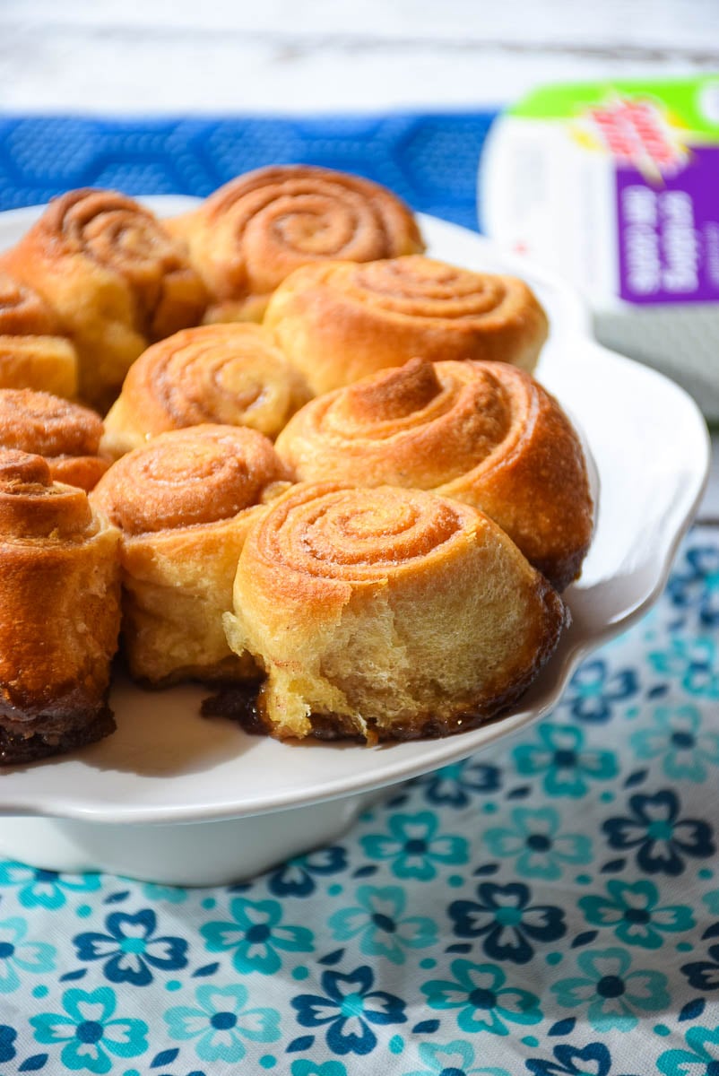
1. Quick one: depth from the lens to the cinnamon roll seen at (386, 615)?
376 mm.
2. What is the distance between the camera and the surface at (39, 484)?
The depth is 389 mm.
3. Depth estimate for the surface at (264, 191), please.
504 mm from the camera.
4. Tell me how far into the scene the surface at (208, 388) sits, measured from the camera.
Around 440 mm.
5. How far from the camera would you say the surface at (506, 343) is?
I'd estimate 462 mm.
